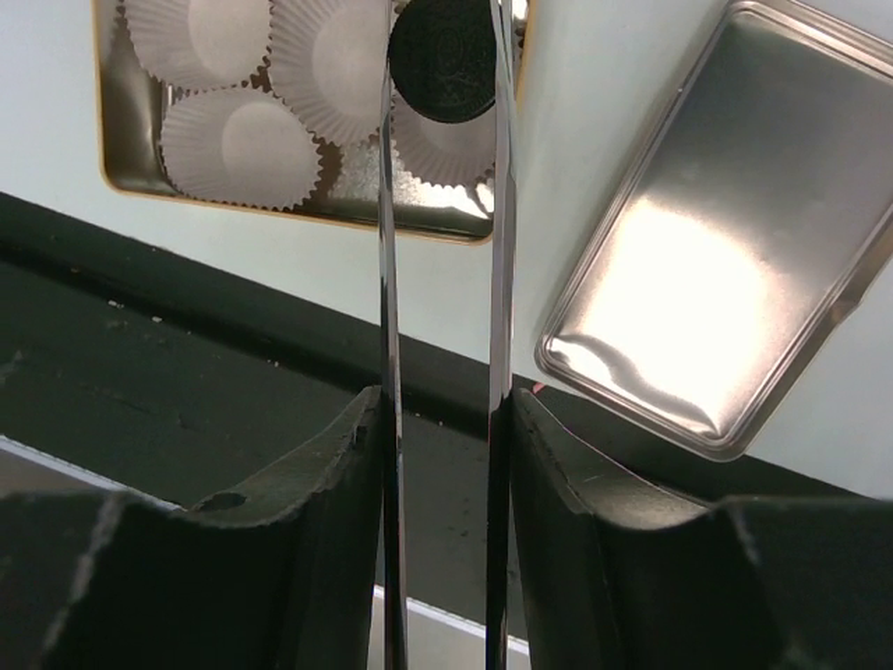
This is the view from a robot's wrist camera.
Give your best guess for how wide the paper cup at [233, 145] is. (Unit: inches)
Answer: 2.0in
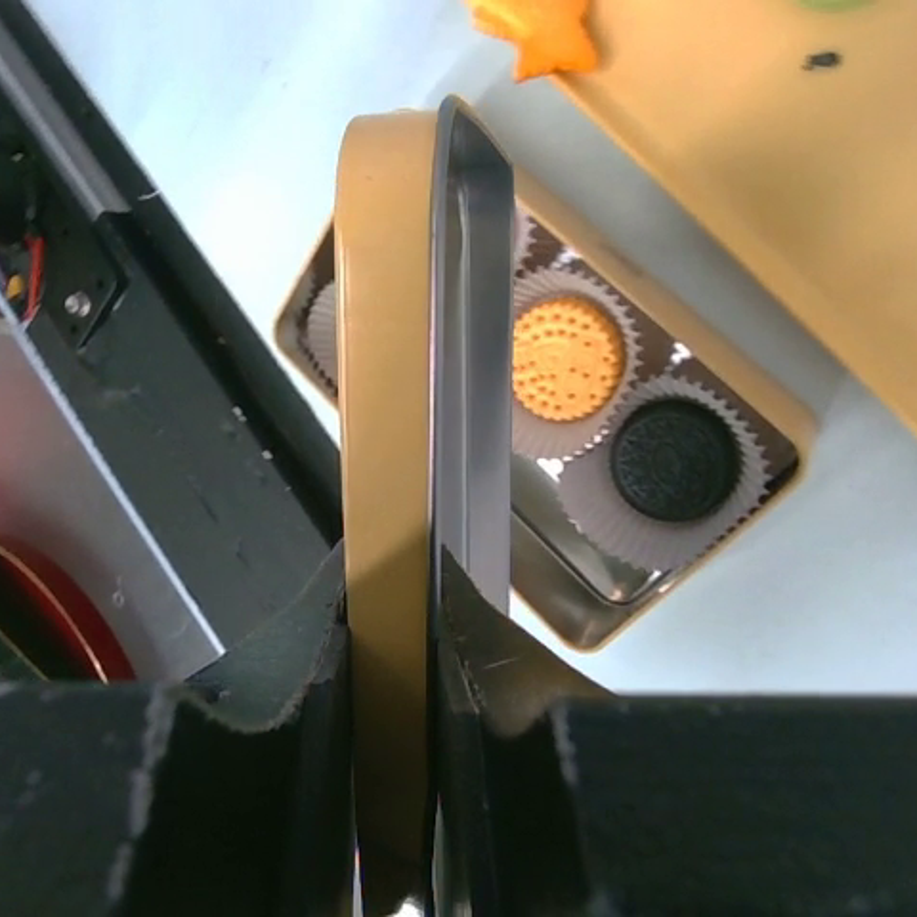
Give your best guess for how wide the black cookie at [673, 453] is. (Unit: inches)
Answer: 1.8in
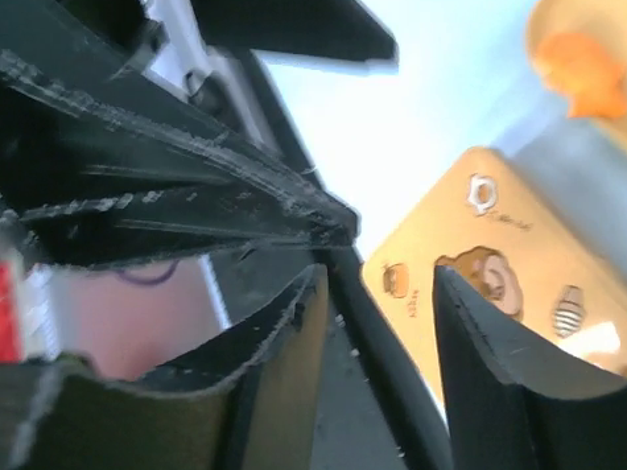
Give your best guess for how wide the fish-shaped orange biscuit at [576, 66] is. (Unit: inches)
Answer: 1.4in
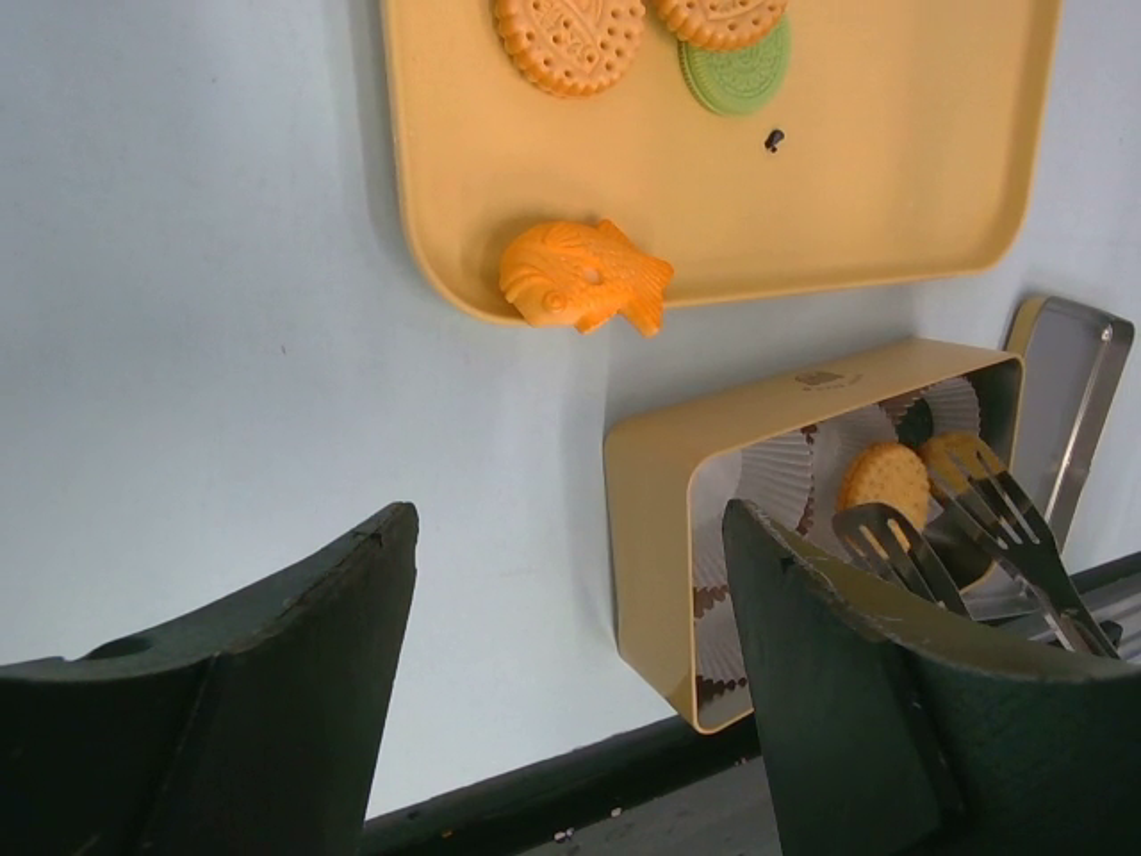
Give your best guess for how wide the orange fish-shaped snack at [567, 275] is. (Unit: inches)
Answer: 1.3in
